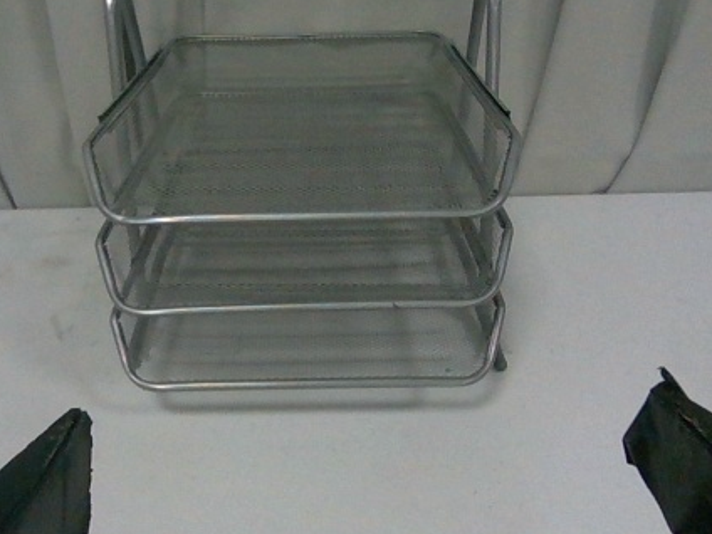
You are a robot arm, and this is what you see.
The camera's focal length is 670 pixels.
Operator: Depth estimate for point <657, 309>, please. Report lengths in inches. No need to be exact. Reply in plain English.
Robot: It's 23 in away.
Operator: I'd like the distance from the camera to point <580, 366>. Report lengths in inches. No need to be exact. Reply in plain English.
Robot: It's about 21 in away.
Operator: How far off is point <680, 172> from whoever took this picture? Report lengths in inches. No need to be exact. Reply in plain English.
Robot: Its depth is about 30 in.
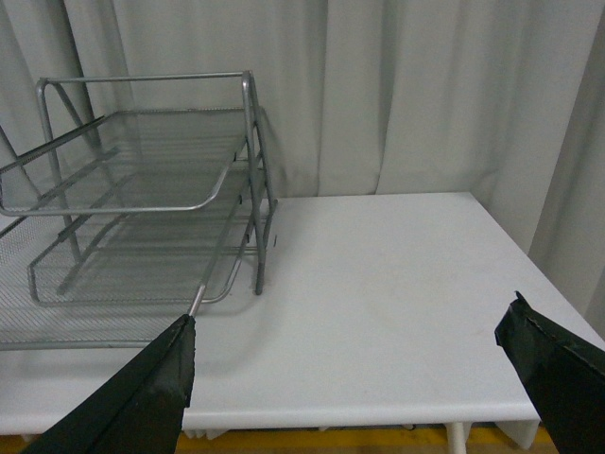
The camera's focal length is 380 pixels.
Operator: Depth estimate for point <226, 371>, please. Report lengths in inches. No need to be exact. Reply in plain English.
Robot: It's 16 in away.
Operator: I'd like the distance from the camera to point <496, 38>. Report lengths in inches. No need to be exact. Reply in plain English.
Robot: It's about 23 in away.
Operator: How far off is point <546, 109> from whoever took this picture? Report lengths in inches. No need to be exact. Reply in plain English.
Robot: Its depth is about 24 in.
